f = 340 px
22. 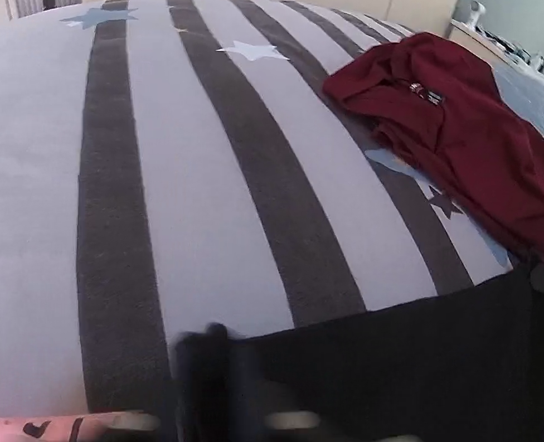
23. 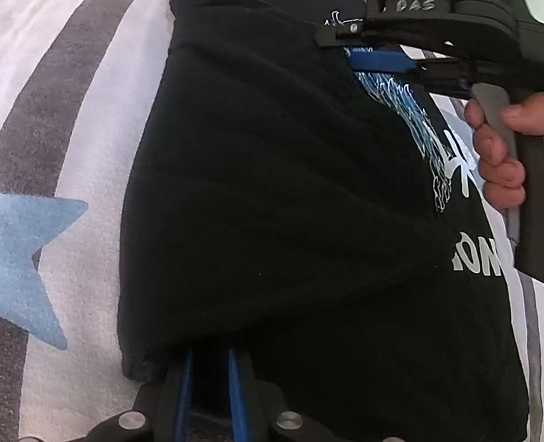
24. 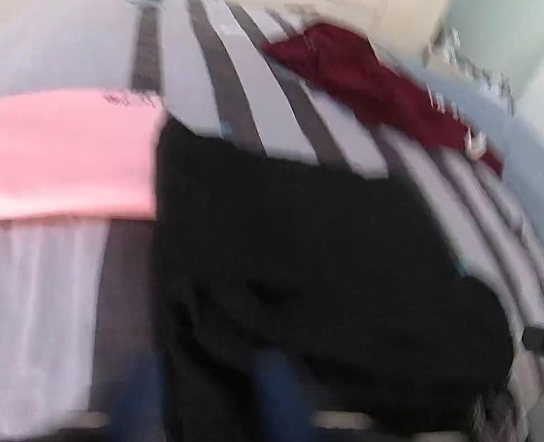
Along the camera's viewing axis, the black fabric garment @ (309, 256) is 22.7cm out.
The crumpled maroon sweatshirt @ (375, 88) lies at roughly 45.2cm from the camera.
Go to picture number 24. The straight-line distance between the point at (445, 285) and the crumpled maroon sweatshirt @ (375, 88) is 30.1cm.
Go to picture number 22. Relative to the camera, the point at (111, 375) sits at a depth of 11.8cm.
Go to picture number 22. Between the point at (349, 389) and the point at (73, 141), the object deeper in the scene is the point at (73, 141).
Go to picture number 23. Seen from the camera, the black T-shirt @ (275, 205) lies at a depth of 14.8cm.
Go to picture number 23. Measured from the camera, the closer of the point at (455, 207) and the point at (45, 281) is the point at (45, 281).
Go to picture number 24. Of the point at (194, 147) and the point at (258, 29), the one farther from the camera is the point at (258, 29).
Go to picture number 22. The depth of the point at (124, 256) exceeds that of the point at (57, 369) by 4.3cm.
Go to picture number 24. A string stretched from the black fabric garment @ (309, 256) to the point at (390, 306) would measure 6.9cm.
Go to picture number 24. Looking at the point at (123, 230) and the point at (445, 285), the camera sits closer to the point at (123, 230).
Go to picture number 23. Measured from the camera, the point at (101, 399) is 9.3cm away.
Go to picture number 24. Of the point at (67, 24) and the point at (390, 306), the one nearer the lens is the point at (390, 306).
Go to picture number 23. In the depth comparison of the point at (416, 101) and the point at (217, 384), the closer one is the point at (217, 384).
